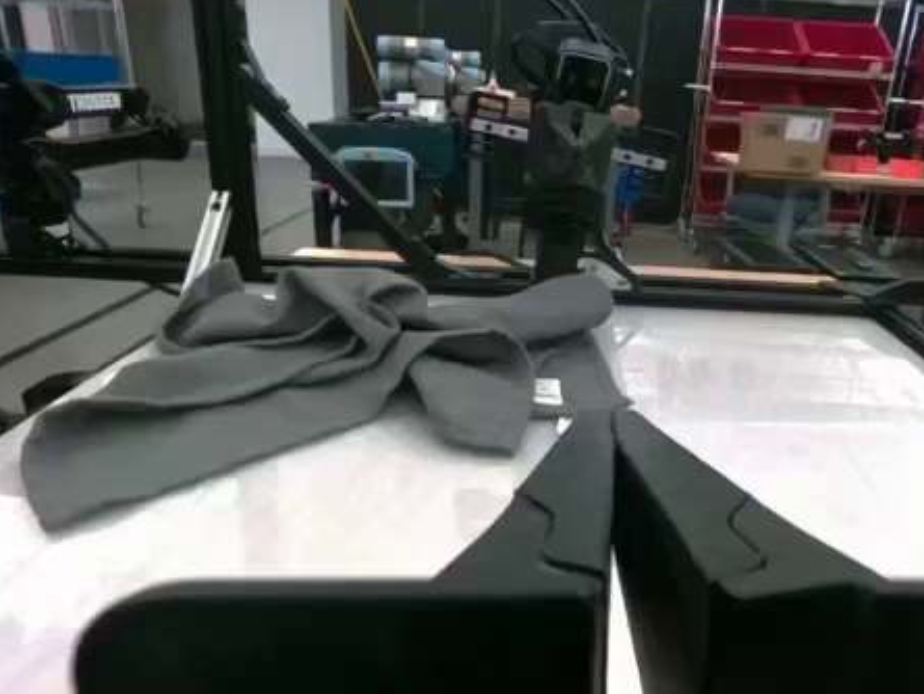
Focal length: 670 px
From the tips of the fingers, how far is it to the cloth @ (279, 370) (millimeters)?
446 millimeters

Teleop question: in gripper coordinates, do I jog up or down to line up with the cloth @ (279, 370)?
down

